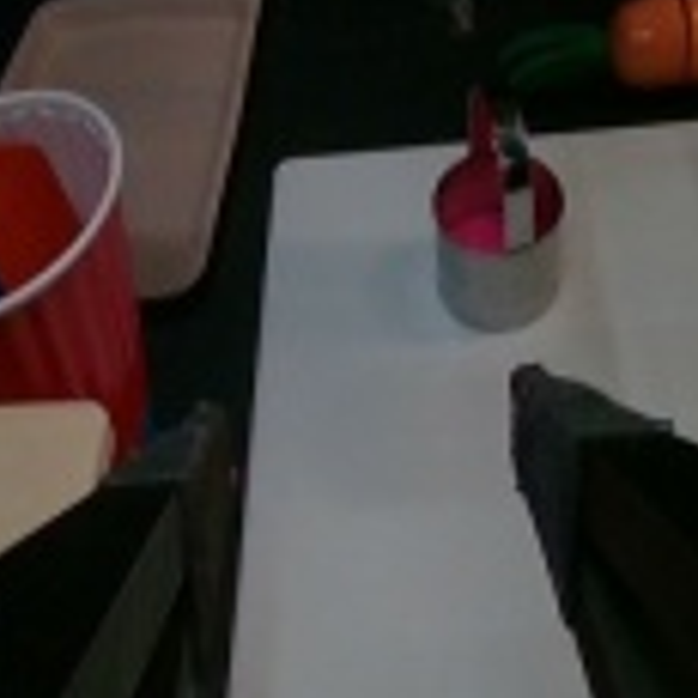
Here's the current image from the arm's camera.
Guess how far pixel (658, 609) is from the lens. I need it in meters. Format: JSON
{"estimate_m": 0.100}

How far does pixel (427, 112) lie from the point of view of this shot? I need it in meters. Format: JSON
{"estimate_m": 0.502}

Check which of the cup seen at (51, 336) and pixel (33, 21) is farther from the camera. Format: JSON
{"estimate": "pixel (33, 21)"}

